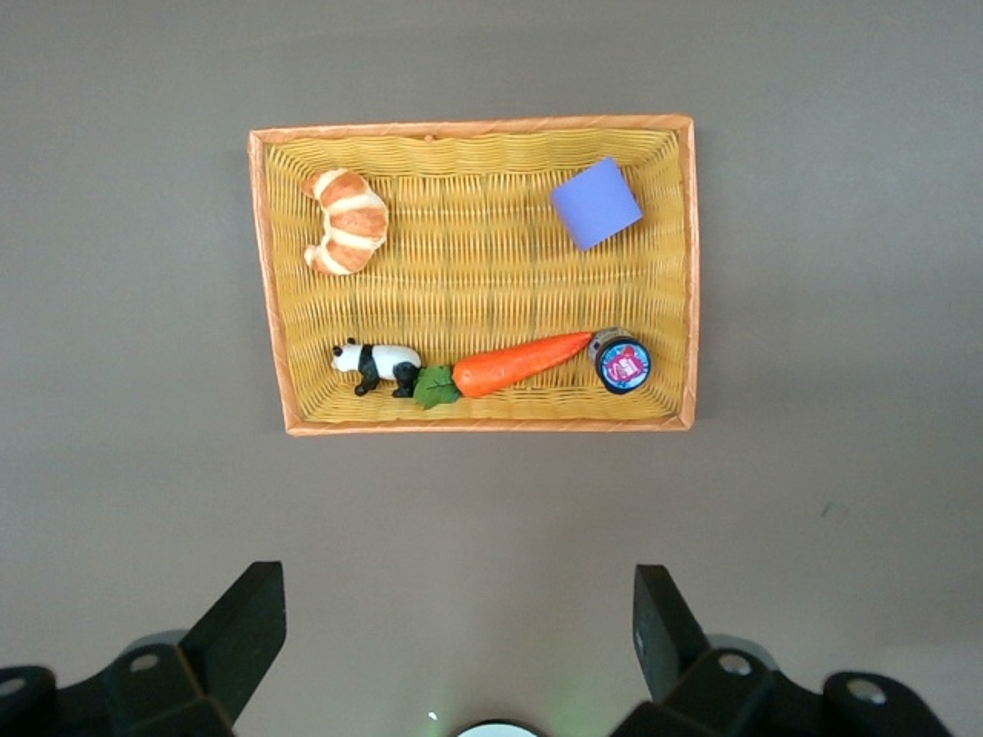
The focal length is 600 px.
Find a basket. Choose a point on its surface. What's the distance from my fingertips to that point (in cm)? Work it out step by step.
Where the fingertips would meet: pixel (459, 600), depth ~ 16.4 cm
Basket: pixel (479, 269), depth ~ 60.1 cm
Forward = object depth - fingertip depth = 60.1 - 16.4 = 43.7 cm
Right of the fingertips ~ -0.6 cm
Down from the fingertips ~ -16.9 cm
Distance = sqrt(forward**2 + right**2 + down**2) = sqrt(43.7**2 + (-0.6)**2 + (-16.9)**2) = 46.9 cm
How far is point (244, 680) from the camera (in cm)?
12.8
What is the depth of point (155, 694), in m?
0.097
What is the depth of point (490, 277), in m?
0.602
